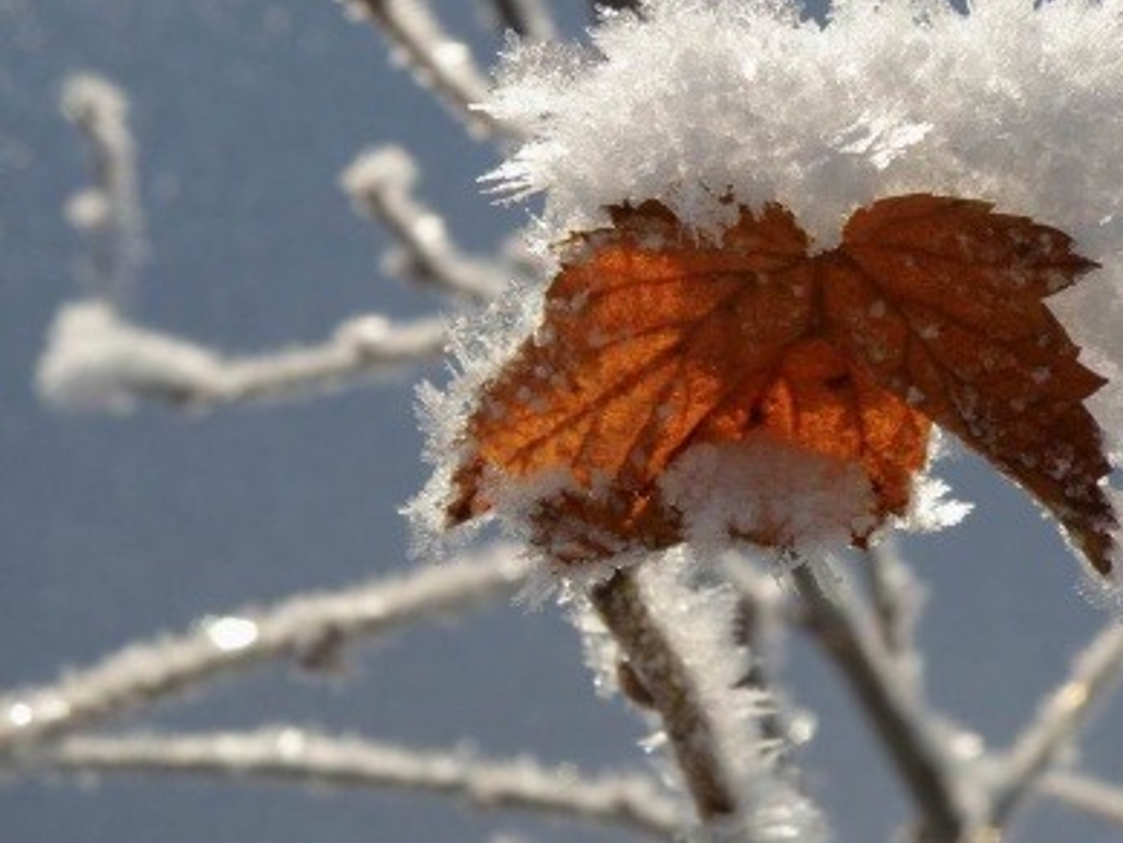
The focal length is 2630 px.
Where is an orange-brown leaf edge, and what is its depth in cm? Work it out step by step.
Position in the image: (795, 362)
Endpoints: (483, 391), (1072, 344)
Size in the image = √((1072 - 483)² + (391 - 344)²) = 591 px
True size ≈ 4.7 cm
Distance from the camera = focal length · true size / size in the image = 2630 · 4.7 / 591 = 20.9 cm
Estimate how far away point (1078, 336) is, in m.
0.212
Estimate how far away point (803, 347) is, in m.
0.214
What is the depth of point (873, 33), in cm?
20.5
